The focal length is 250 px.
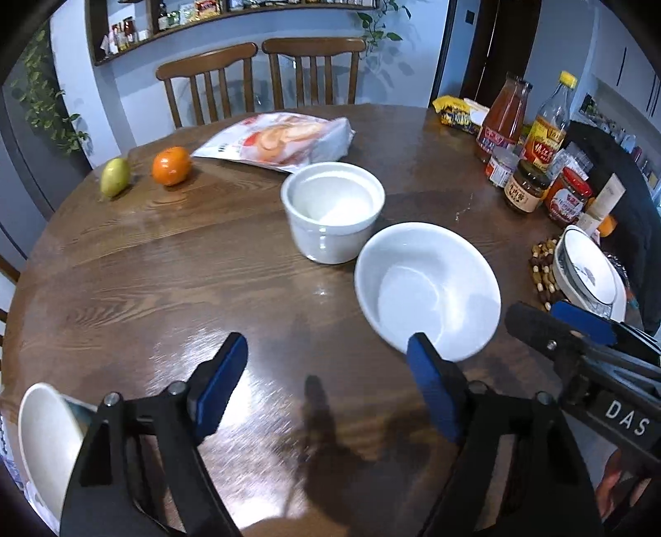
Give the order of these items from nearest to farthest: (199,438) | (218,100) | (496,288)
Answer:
(199,438) → (496,288) → (218,100)

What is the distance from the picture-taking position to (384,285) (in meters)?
0.22

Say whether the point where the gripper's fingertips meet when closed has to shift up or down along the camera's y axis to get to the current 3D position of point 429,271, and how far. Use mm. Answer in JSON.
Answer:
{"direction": "up", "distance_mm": 34}

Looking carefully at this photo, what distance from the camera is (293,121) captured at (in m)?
0.32

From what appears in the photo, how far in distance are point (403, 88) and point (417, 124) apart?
1.03m

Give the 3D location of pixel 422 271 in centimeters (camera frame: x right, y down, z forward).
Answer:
(8.3, 0.1, 22.1)

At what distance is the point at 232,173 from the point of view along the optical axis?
1.032 feet

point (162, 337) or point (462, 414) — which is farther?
point (162, 337)

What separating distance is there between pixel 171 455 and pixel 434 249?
0.22m

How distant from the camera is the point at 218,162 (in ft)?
1.09

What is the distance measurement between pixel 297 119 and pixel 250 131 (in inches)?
2.86

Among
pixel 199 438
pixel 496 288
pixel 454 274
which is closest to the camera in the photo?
pixel 199 438

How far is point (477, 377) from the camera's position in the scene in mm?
177

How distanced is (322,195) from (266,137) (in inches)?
5.25

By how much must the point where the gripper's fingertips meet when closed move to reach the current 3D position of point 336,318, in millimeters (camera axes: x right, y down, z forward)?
(4, 5, 75)

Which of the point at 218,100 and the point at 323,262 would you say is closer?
the point at 323,262

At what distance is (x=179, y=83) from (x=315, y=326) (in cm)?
127.0

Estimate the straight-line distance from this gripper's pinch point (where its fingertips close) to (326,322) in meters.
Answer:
0.07

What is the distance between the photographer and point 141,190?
30.1cm

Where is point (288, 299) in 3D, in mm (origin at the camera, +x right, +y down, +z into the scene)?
(-37, 25, 214)

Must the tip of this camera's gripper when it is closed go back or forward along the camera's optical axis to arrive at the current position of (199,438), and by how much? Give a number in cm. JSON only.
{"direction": "back", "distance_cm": 7.1}

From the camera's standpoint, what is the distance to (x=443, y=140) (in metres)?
0.41

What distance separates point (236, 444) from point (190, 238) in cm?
21.1

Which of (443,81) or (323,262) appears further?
(443,81)

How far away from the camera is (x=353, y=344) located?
193 mm

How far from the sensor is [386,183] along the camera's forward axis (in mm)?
310

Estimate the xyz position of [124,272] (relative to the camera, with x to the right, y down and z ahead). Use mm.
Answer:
(-238, 3, 219)
